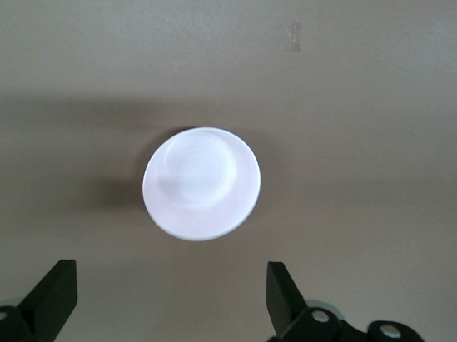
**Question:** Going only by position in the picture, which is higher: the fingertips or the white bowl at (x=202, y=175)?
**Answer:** the white bowl at (x=202, y=175)

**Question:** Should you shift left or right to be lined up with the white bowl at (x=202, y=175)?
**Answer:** right

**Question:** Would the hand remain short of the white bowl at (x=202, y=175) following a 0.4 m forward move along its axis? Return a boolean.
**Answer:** false

